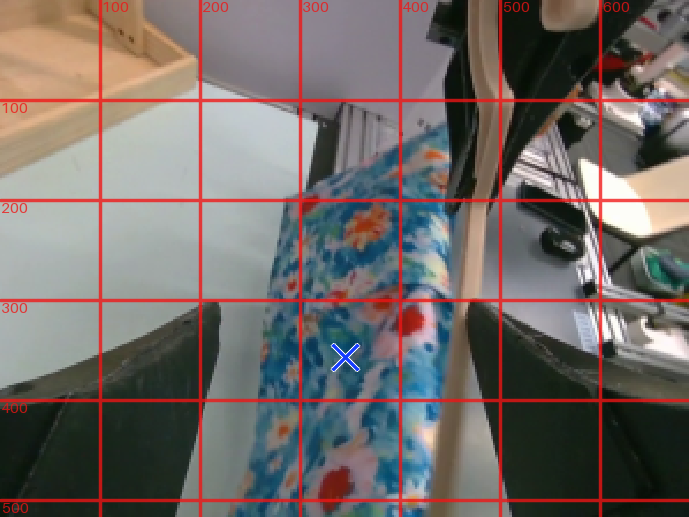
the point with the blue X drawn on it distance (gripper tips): 144 mm
